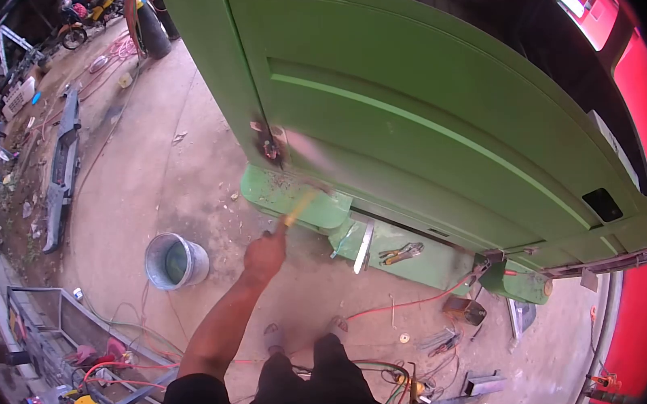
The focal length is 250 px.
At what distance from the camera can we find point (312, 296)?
4.282ft

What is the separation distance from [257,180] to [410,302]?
110.7 cm

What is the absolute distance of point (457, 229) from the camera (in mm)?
738

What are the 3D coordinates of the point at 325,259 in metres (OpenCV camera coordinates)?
(0.012, 0.320, 1.352)

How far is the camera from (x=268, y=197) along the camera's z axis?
2.697ft

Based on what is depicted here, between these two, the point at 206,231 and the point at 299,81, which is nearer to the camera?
the point at 299,81

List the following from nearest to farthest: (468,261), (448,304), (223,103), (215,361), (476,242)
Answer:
(215,361) → (223,103) → (476,242) → (468,261) → (448,304)

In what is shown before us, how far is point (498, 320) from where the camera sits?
1247 millimetres

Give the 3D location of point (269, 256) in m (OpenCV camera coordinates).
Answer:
(-0.115, 0.116, 0.509)

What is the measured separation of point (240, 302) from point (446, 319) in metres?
1.363

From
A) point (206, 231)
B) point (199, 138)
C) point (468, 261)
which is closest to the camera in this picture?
point (468, 261)

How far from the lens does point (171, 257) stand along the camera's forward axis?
124.1 centimetres

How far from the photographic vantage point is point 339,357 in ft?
3.278

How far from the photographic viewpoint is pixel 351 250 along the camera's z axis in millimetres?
1033

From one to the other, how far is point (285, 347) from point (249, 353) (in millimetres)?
234

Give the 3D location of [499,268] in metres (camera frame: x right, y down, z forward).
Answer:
(0.709, 0.250, 0.776)

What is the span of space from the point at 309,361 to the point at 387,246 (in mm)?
806

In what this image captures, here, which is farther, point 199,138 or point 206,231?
point 199,138

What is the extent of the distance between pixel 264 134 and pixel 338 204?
0.349 meters

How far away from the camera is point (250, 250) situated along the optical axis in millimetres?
516

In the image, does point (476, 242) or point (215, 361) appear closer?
point (215, 361)

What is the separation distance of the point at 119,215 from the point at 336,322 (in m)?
1.690

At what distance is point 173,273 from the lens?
3.947 ft
